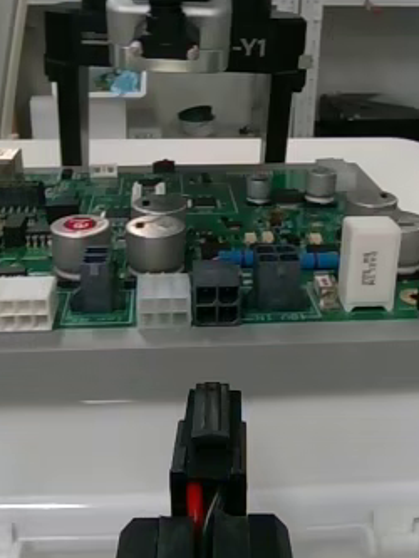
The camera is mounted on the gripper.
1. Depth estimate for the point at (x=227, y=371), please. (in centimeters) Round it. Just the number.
17
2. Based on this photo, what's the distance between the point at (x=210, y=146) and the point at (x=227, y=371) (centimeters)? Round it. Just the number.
72
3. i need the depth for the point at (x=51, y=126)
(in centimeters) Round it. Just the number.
250
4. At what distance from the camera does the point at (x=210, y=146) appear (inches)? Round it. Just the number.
34
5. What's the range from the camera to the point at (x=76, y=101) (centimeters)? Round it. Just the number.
30
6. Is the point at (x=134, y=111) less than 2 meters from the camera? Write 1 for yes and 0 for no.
0
